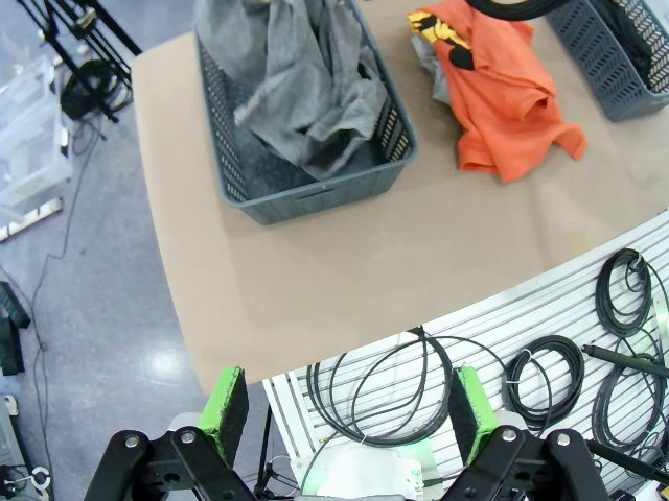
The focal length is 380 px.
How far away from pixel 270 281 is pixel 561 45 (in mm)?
693

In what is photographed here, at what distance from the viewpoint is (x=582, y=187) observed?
519 millimetres

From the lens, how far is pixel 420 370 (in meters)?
0.619

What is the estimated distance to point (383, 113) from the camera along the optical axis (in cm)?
46.0

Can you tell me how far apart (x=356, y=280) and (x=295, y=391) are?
251mm

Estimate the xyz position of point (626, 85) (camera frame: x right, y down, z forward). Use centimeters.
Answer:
(49.2, -27.8, 45.3)

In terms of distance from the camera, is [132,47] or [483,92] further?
[132,47]

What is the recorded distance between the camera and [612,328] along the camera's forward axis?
0.610 m

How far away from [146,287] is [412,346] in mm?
1178

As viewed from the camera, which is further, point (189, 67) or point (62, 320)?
point (62, 320)

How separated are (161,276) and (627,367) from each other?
1.547 meters

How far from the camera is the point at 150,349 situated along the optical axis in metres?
1.362

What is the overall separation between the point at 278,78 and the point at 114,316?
4.643ft

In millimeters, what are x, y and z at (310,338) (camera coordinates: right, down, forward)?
(-30, 116, 491)

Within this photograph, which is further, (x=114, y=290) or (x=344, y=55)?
(x=114, y=290)

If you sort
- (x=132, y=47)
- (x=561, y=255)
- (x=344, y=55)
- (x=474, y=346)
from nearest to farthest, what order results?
(x=344, y=55) → (x=561, y=255) → (x=474, y=346) → (x=132, y=47)

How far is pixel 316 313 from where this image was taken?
0.496m

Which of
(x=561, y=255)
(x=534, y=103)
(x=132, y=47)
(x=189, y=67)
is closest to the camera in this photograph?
(x=534, y=103)

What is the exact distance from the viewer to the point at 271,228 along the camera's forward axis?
0.516 meters

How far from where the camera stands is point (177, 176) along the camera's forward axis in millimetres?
531

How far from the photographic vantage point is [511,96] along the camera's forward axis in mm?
470

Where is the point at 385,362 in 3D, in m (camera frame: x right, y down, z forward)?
(0.088, 0.191, 0.624)

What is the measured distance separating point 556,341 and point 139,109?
33.48 inches
